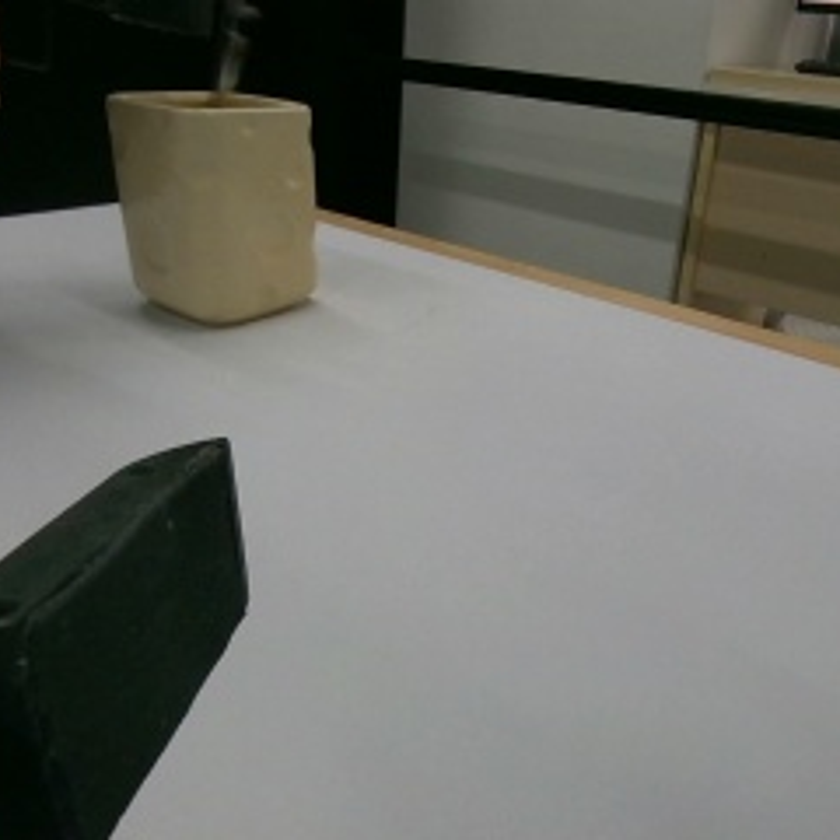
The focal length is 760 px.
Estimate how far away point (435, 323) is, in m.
0.438
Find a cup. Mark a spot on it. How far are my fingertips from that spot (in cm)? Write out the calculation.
Where the fingertips would meet: pixel (587, 464), depth ≈ 11.2 cm
Cup: pixel (211, 148), depth ≈ 36.4 cm
Ahead = object depth − fingertip depth = 36.4 − 11.2 = 25.2 cm
Right of the fingertips ≈ -16.0 cm
Down from the fingertips ≈ -13.6 cm
Distance = √(ahead² + right² + down²) = √(25.2² + (-16.0)² + (-13.6)²) = 32.8 cm
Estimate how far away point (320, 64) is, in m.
1.491
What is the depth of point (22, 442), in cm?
28.9
